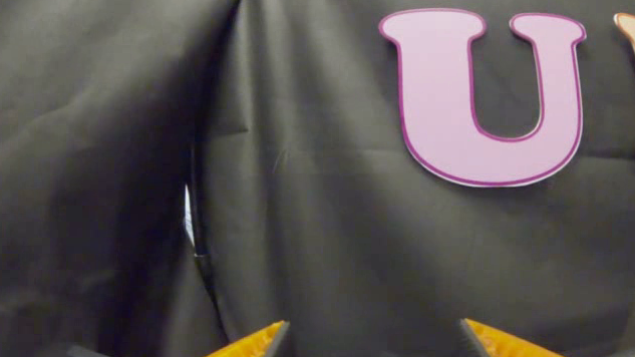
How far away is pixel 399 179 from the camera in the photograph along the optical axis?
0.349m

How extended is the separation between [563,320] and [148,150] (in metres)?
0.528

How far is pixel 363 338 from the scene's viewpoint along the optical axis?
336 mm

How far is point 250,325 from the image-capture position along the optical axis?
0.369m

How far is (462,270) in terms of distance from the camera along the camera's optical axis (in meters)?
0.322

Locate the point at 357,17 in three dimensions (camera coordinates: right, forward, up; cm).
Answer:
(4.1, 37.5, 23.8)

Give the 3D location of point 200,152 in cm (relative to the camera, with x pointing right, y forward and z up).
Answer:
(-15.1, 40.2, 3.8)

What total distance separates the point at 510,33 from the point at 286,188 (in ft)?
1.157

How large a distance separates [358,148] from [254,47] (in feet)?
0.678

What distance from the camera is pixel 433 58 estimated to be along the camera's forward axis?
0.345 m

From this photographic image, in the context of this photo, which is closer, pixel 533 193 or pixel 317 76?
pixel 533 193

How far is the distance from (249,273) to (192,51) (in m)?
0.311

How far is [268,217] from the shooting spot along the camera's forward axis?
1.215 ft

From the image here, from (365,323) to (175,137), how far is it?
0.327 metres

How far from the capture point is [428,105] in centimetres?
34.6

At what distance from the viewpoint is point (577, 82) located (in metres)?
0.294

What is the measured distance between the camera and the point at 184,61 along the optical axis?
0.344 metres

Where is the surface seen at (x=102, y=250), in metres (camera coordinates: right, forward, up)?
(-0.210, 0.258, -0.072)

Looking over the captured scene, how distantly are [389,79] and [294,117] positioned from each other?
122 millimetres

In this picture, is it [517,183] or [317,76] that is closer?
[517,183]
